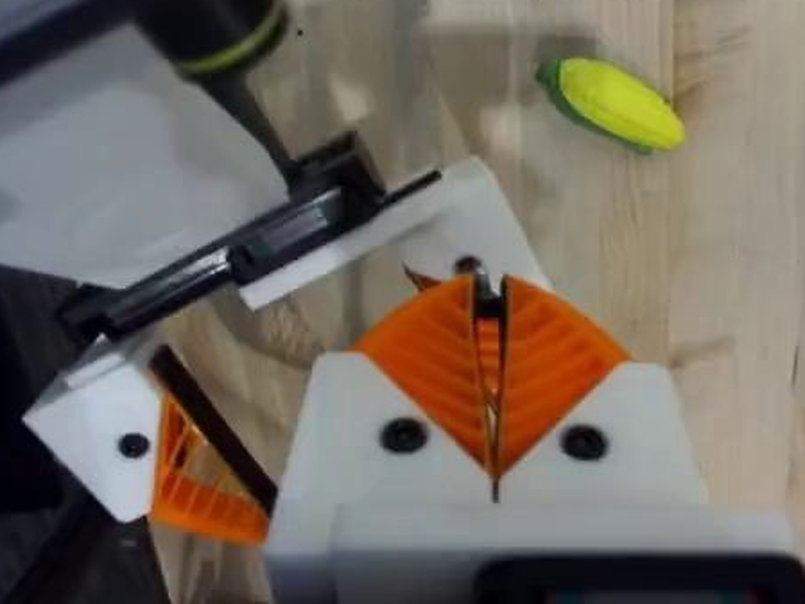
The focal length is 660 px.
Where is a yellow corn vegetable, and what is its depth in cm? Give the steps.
Pixel: (603, 99)
Edges: (538, 68), (684, 134)
Apparent size = sqrt((684 - 538)^2 + (134 - 68)^2) = 160 px
True size: about 9.0 cm
Depth = focal length * true size / apparent size = 660 * 9.0 / 160 = 37.1 cm
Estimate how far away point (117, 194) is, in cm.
13.8
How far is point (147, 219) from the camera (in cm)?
15.5
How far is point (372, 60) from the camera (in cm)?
36.1
